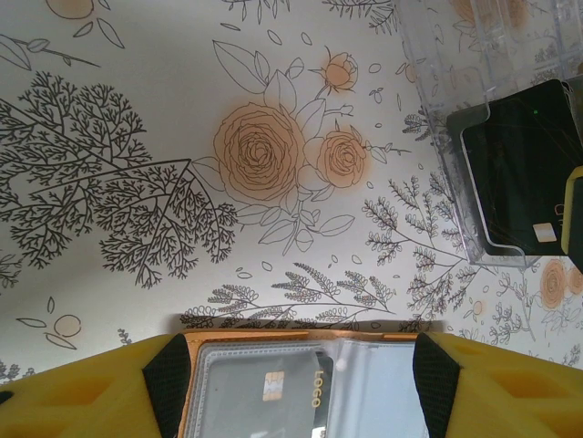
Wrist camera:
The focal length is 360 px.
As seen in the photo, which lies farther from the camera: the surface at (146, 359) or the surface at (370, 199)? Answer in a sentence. Between the surface at (146, 359) and the surface at (370, 199), the more distant from the lens is the surface at (370, 199).
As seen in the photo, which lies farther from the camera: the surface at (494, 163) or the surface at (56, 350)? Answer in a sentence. Between the surface at (494, 163) and the surface at (56, 350), the more distant from the lens is the surface at (494, 163).
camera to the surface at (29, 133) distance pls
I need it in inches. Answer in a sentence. By my estimate, the surface at (29, 133) is 4.2 inches from the camera.
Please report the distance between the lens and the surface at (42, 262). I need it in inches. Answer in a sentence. The surface at (42, 262) has a depth from the camera of 4.3 inches.
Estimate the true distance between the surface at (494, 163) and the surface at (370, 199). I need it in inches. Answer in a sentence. The surface at (494, 163) and the surface at (370, 199) sit about 2.9 inches from each other.
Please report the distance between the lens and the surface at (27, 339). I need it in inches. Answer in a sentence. In this image, the depth of the surface at (27, 339) is roughly 4.3 inches.
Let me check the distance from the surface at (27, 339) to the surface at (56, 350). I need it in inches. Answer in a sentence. The surface at (27, 339) and the surface at (56, 350) sit about 0.3 inches from each other.
